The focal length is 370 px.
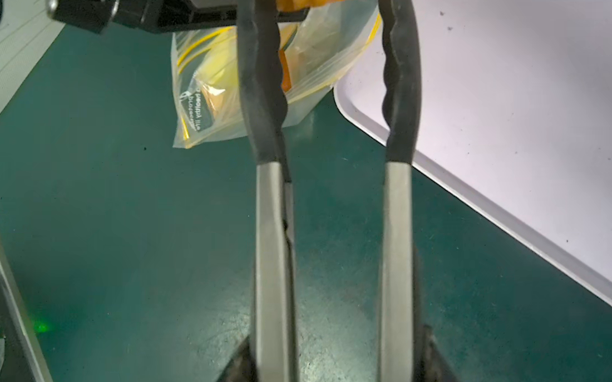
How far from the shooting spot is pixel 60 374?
0.387m

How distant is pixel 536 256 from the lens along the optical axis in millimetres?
232

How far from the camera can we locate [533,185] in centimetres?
23.7

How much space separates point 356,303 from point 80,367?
0.274 meters

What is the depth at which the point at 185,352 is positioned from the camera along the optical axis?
1.086 feet

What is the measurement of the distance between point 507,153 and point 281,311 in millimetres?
227

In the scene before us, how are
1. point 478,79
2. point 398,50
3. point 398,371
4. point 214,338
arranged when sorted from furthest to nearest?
point 214,338 → point 478,79 → point 398,50 → point 398,371

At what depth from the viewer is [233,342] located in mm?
313

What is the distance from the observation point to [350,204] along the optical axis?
11.48 inches

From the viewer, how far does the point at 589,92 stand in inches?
9.13

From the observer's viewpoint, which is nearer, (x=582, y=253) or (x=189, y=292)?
(x=582, y=253)

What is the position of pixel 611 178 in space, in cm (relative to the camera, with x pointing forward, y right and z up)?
(22.0, 18.9, 0.7)

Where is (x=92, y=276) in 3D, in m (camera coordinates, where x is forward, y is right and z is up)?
(0.396, -0.209, -0.076)

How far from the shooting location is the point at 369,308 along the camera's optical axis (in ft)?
0.891

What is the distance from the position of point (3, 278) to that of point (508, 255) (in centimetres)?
51.0

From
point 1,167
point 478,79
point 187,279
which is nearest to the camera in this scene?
point 478,79

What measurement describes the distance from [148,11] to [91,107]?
37.8 cm

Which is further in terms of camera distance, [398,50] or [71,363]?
[71,363]

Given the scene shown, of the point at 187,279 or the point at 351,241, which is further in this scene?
the point at 187,279

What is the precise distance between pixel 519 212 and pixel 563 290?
0.158 feet

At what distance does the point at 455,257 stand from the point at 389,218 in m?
0.193

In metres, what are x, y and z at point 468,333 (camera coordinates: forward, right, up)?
(0.242, 0.104, -0.084)

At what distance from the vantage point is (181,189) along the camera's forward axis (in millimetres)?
370
